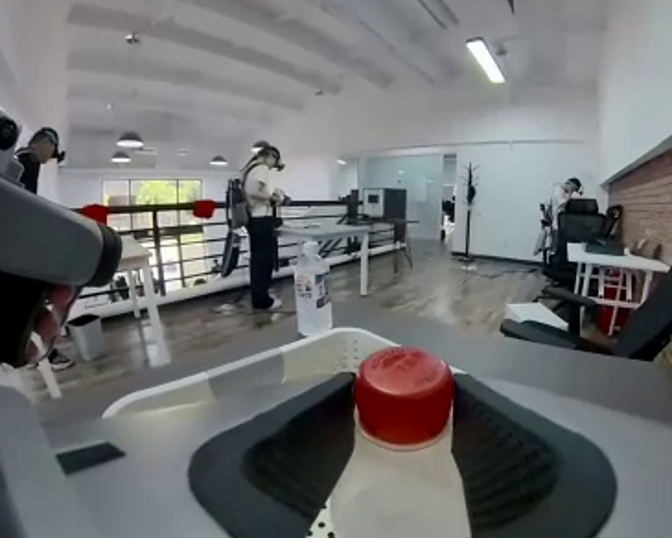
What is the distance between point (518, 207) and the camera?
3.931 m

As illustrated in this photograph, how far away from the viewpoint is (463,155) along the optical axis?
14.624 ft

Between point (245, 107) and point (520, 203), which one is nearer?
point (520, 203)

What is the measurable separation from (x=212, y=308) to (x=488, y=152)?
4780 millimetres

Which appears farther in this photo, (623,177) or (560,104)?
(560,104)

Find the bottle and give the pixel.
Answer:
[402, 507]

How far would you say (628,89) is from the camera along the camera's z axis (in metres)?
1.092

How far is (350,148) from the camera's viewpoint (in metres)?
6.061

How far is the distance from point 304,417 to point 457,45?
15.787 feet

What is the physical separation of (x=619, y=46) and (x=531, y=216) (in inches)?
118.71

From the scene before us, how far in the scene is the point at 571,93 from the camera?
2.834m

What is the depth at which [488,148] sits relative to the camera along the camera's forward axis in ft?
13.404

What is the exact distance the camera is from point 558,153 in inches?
127.78

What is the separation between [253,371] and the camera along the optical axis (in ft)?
0.854

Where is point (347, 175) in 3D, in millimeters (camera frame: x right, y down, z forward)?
(187, -1943, 5654)

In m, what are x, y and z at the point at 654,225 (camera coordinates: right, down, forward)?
(2.090, -0.236, 1.080)

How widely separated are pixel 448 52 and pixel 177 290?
16.347ft

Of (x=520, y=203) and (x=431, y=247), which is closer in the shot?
(x=520, y=203)
